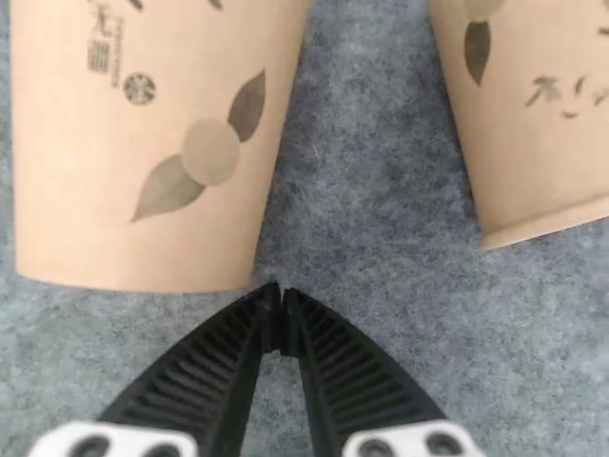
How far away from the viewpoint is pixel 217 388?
0.086m

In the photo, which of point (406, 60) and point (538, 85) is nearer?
point (538, 85)

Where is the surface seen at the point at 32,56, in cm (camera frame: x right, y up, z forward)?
(-5.1, 3.2, 8.2)

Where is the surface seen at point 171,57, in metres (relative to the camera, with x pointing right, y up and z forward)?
(-0.025, 0.032, 0.083)

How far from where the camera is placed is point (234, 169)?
0.313ft

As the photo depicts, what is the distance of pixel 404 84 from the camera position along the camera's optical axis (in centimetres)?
14.6

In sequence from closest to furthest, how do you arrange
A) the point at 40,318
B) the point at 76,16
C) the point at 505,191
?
the point at 76,16
the point at 505,191
the point at 40,318

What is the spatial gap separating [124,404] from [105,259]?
28 millimetres

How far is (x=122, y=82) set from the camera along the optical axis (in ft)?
0.269

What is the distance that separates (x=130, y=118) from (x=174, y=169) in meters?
0.013

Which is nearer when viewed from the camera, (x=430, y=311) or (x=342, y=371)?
(x=342, y=371)

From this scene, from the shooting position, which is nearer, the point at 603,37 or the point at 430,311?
the point at 603,37

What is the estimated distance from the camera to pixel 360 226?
0.140m

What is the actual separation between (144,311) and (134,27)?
0.281ft

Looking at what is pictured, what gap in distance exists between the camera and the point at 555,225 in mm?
92

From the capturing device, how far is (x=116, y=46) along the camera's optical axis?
0.080 meters

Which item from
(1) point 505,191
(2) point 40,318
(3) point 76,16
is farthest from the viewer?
(2) point 40,318

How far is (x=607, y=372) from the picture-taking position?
141 mm

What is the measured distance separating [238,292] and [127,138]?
0.220ft

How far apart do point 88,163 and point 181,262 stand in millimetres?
27

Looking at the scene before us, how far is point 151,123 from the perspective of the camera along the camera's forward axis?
0.085 meters

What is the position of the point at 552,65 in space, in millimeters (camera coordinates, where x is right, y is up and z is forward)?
(52, 33, 90)

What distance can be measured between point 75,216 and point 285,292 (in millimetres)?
62
